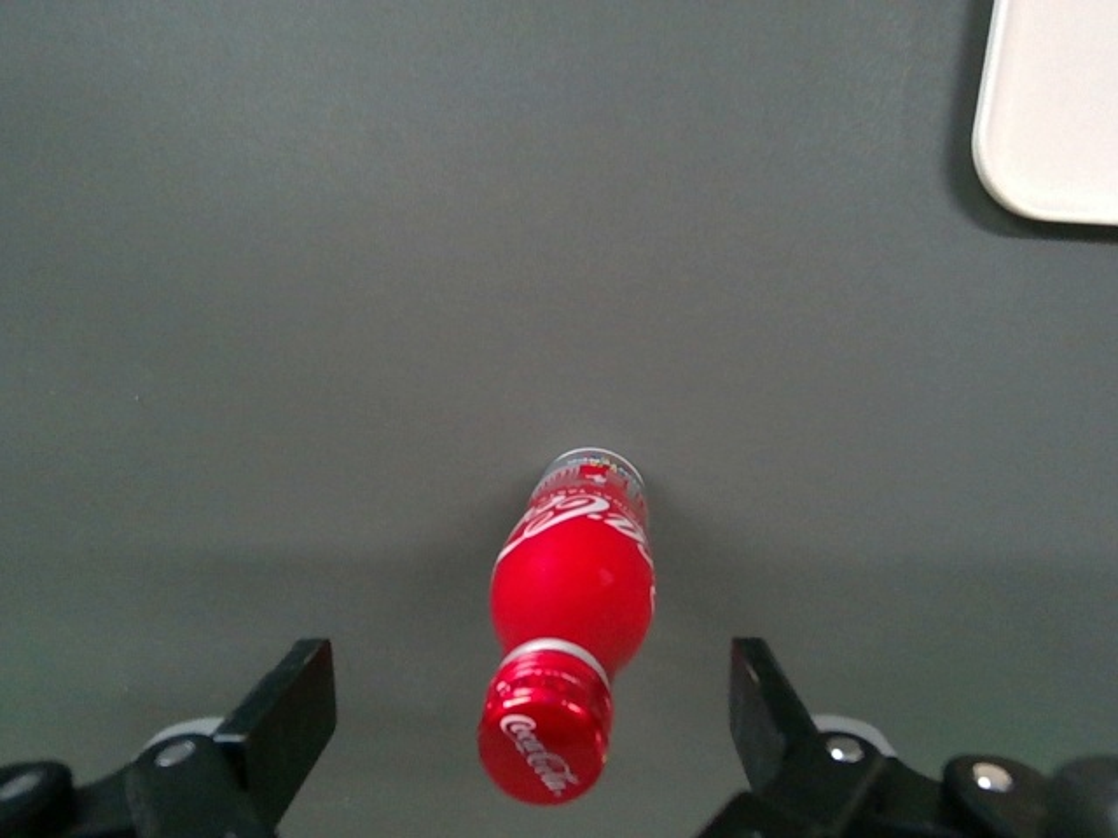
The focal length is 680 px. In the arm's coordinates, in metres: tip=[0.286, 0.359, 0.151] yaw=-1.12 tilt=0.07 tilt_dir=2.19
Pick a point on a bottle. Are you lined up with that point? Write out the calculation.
Bottle: pixel (575, 592)
Where the gripper would land: (541, 591)
Offset right in the image ≈ 0.009 m
Offset up in the image ≈ -0.001 m
Image right, in the arm's axes = (cos(yaw), sin(yaw)) = (cos(-1.12), sin(-1.12)) = (0.436, -0.900)
Image up, in the arm's axes = (-sin(yaw), cos(yaw)) = (0.900, 0.436)
Move = offset right × image right + offset up × image up = 0.009 × (0.436, -0.900) + (-0.001) × (0.900, 0.436) = (0.003, -0.009) m
New position = tip + move = (0.286, 0.359) + (0.003, -0.009) = (0.289, 0.350) m
Length of the move = √(0.003² + (-0.009)²) = 0.009 m
Lined up (within 0.02 m)? 0.009 < 0.02, so yes
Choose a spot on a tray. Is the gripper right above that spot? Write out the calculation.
Tray: pixel (1057, 121)
Where the gripper would land: (541, 591)
Offset right in the image ≈ 0.207 m
Offset up in the image ≈ 0.154 m
Image right, in the arm's axes = (cos(yaw), sin(yaw)) = (cos(-1.12), sin(-1.12)) = (0.436, -0.900)
Image up, in the arm's axes = (-sin(yaw), cos(yaw)) = (0.900, 0.436)
Move = offset right × image right + offset up × image up = 0.207 × (0.436, -0.900) + 0.154 × (0.900, 0.436) = (0.229, -0.119) m
New position = tip + move = (0.286, 0.359) + (0.229, -0.119) = (0.515, 0.240) m
Length of the move = √(0.229² + (-0.119)²) = 0.258 m
Lined up (within 0.02 m)? 0.258 ≥ 0.02, so no
